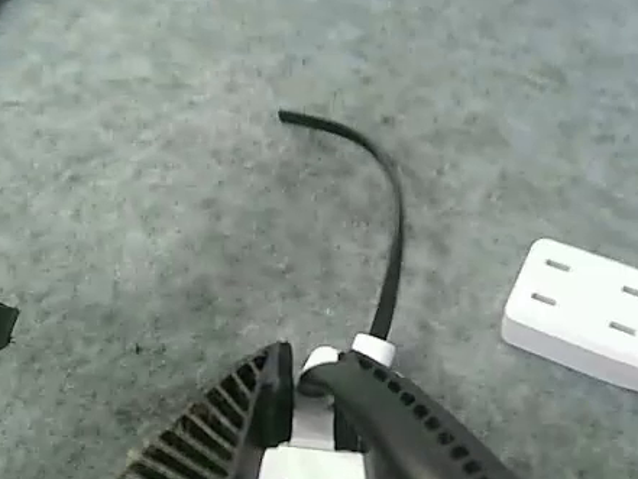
greater camera distance (the spot at (440,248), the white plug at pixel (314,426)):
The spot at (440,248).
range the spot at (326,326) to the spot at (440,248):
47 millimeters.
which farther the spot at (187,139) vs the spot at (326,326):
The spot at (187,139).
the spot at (567,261) range from camera:
184 millimeters.
the spot at (567,376) observed depth:
185 millimeters.
the spot at (223,7) depth from viewpoint:
308 millimeters.
